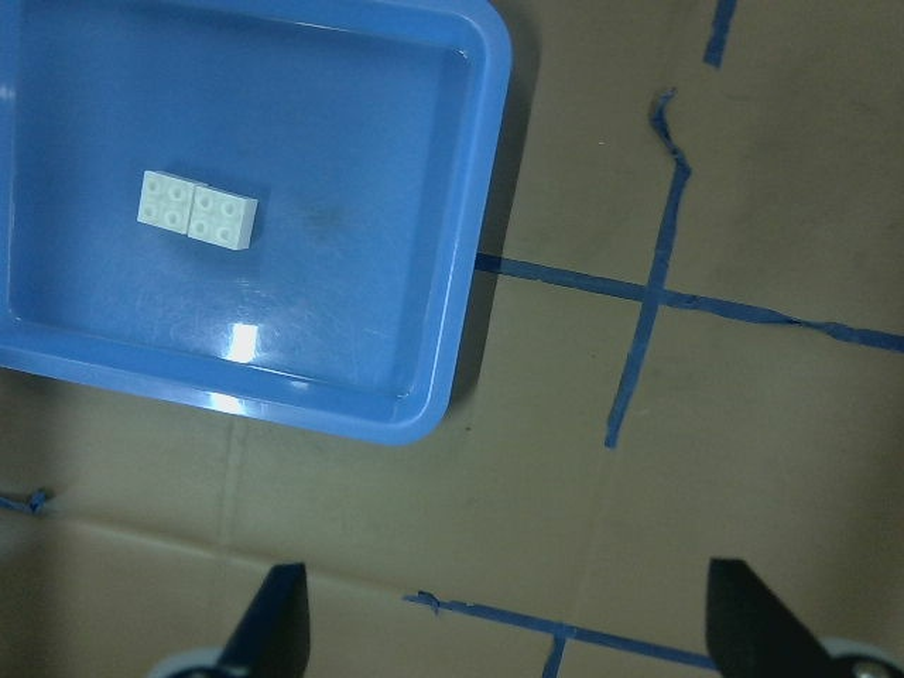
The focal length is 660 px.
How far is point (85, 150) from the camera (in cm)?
42.5
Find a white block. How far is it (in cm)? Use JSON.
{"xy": [221, 222], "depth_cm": 40.4}
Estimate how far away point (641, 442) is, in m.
0.42
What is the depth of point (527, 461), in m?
0.43
